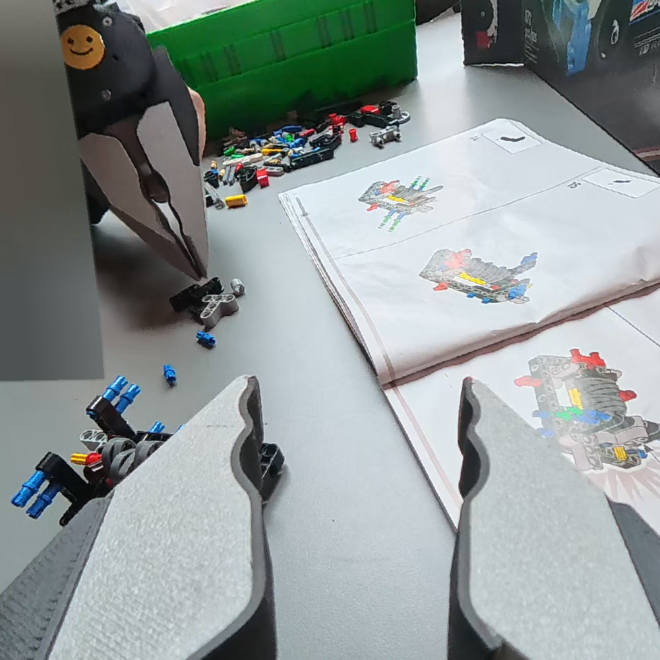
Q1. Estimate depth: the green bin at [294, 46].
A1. 59.3 cm.

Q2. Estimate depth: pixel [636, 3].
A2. 36.0 cm.

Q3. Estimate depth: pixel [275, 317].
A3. 33.3 cm.

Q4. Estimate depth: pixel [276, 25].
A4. 58.1 cm.

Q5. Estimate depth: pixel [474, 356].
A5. 25.4 cm.

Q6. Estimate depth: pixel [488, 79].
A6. 56.8 cm.

